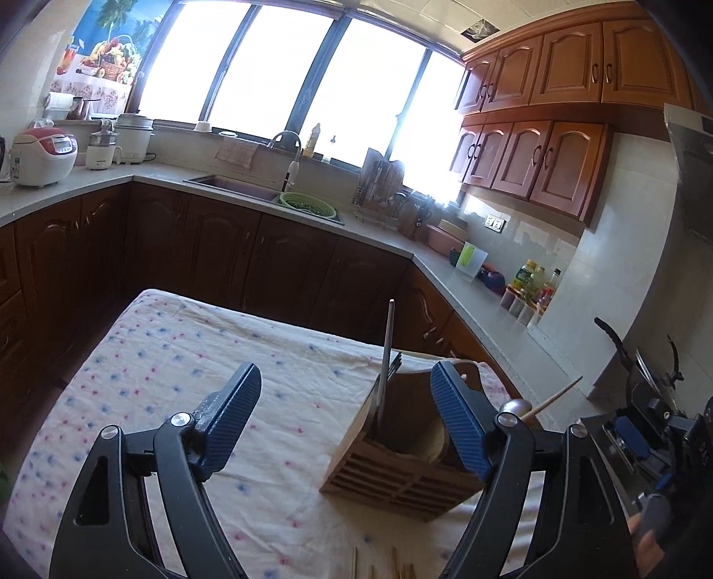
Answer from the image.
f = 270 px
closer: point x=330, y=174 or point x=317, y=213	Point x=317, y=213
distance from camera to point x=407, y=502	0.22 meters
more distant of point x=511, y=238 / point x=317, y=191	Point x=317, y=191
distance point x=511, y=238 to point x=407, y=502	1.51 meters
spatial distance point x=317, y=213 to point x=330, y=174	0.40 meters
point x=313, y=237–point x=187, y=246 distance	0.60 meters
